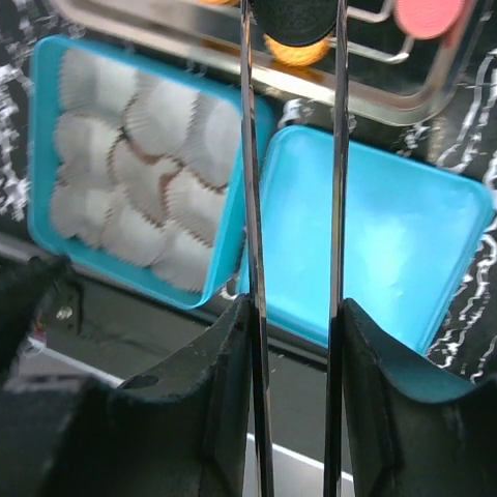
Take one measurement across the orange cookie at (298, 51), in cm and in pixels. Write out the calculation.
Physical span ≈ 4.4 cm
Endpoints: (269, 50), (326, 52)
Span in pixels = √((326 - 269)² + (52 - 50)²) = 57 px
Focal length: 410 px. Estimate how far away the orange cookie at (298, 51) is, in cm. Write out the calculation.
Distance from the camera = focal length × physical span / span in pixels = 410 × 4.4 / 57 = 31.6 cm
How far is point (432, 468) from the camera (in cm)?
5.6
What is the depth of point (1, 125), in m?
0.410
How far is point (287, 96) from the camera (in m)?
0.330
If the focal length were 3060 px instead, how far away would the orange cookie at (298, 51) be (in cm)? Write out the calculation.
Distance from the camera = focal length × physical span / span in pixels = 3060 × 4.4 / 57 = 236.2 cm
